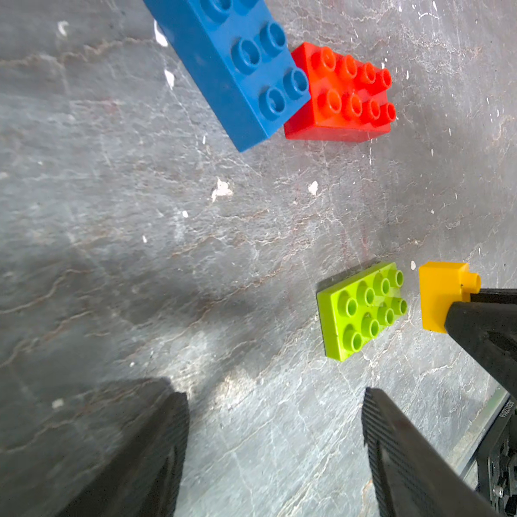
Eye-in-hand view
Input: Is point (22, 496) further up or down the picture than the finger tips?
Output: Point (22, 496) is further down in the picture.
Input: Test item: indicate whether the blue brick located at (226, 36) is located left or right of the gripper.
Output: My answer: left.
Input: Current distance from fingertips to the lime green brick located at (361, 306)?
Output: I'd put it at 7.0 cm.
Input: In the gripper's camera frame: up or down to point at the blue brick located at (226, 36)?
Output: It's up.
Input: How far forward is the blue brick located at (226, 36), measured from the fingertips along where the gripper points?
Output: 5.0 cm more.
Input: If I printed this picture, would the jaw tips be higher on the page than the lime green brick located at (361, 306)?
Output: No.
